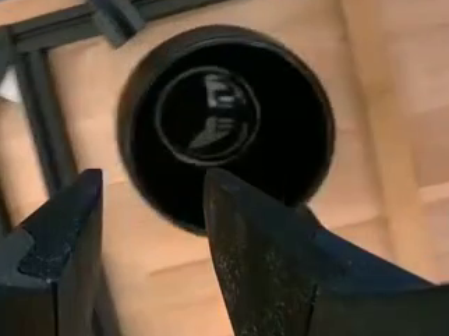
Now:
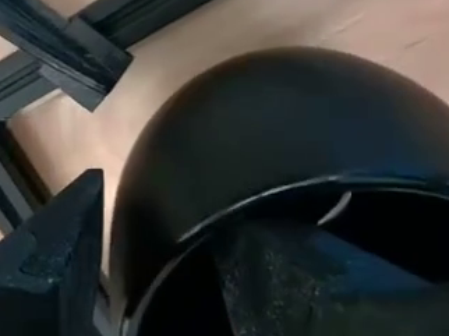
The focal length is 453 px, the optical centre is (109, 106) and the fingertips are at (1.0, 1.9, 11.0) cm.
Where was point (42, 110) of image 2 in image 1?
[73, 53]
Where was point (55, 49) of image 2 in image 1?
[106, 7]
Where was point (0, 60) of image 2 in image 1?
[69, 7]
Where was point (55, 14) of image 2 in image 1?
out of view
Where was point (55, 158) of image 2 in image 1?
[72, 86]
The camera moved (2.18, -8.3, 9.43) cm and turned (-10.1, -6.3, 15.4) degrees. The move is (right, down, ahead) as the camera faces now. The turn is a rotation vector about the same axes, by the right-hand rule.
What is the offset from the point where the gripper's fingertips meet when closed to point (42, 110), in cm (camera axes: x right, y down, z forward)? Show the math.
Match in image 1: (73, 53)
Lens distortion: small
Corrected for the turn = (73, 53) rotated by (10.1, 6.3, -15.4) degrees = (98, -24)
Shift in y = -24 − 110 = -134 px
Pixels from centre = -24 − 106 = -130 px
Depth = (focal length × move down − pixels from centre × move ahead) / shift = (453 × (-8.3) − (-130) × 9.43) / (-134) = (-3759.9 − (-1225.9)) / (-134) = -2534 / (-134) = 18.9 cm
Right of the camera = (x − centre x) × depth / focal length = (42 − 109) × 18.9 / 453 = -2.8 cm
Down from the camera = (y − centre y) × depth / focal length = (110 − 106) × 18.9 / 453 = 0.2 cm
From the fingertips = (right, down, depth) − fingertips = (-2.8, 0.2, 18.9) − (1.0, 1.9, 11.0) = (-3.8, -1.7, 7.9) cm
Between the fingers? no
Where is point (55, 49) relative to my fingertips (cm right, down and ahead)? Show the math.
Match in image 1: (106, 7)
Lens distortion: small
Corrected for the turn = (106, 7) rotated by (10.1, 6.3, -15.4) degrees = (118, -83)
Shift in y = -83 − 49 = -132 px
Pixels from centre = -83 − 106 = -189 px
Depth = (focal length × move down − pixels from centre × move ahead) / shift = (453 × (-8.3) − (-189) × 9.43) / (-132) = (-3759.9 − (-1782.27)) / (-132) = -1977.63 / (-132) = 15.0 cm
Right of the camera = (x − centre x) × depth / focal length = (55 − 109) × 15.0 / 453 = -1.8 cm
Down from the camera = (y − centre y) × depth / focal length = (49 − 106) × 15.0 / 453 = -1.9 cm
From the fingertips = (right, down, depth) − fingertips = (-1.8, -1.9, 15.0) − (1.0, 1.9, 11.0) = (-2.8, -3.8, 4.0) cm
Between the fingers? no
